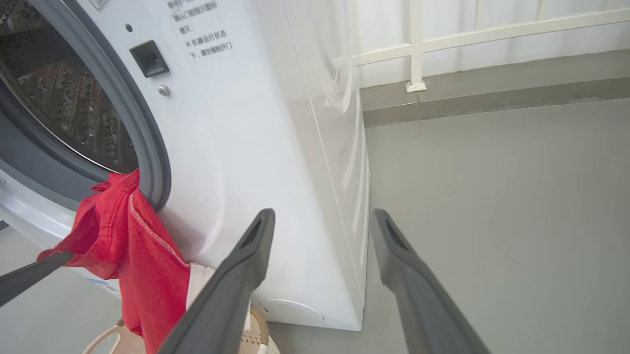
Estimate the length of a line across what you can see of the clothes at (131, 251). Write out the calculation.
True span ≈ 19.5 cm
Endpoints: (78, 207), (187, 298)
Span in the image = √((187 − 78)² + (298 − 207)²) = 142 px
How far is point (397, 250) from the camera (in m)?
0.078
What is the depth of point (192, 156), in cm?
22.3
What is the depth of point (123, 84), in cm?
18.7
